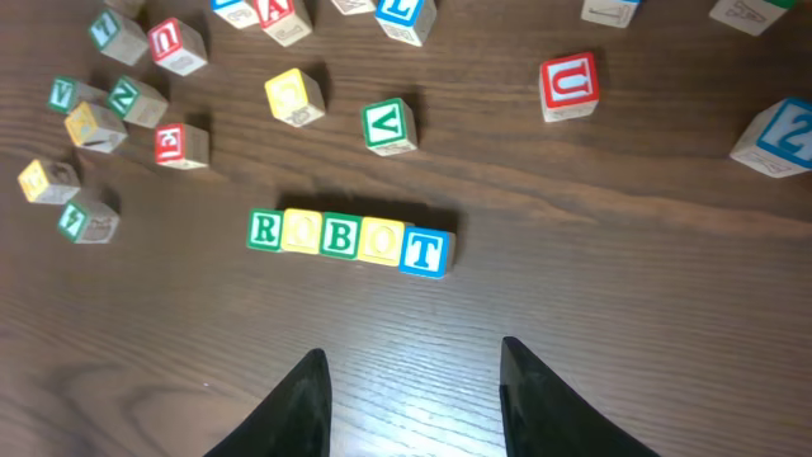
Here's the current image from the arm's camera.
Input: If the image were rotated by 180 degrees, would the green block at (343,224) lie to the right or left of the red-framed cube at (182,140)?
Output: left
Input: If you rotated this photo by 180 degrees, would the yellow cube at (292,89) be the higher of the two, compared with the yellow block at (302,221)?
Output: no
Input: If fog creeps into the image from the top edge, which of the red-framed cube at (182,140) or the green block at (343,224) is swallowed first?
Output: the red-framed cube
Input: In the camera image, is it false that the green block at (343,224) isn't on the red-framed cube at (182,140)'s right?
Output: yes
